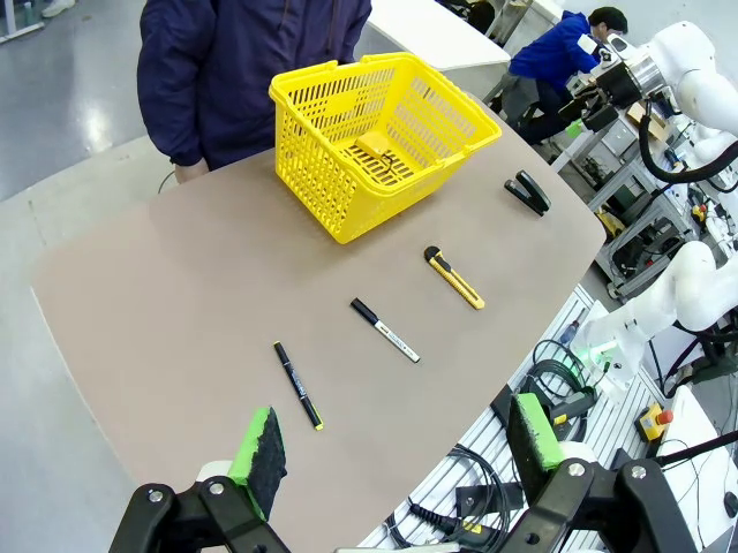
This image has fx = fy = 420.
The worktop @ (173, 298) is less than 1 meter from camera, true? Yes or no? Yes
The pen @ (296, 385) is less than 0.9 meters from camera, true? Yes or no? Yes
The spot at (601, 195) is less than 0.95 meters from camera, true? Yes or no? No
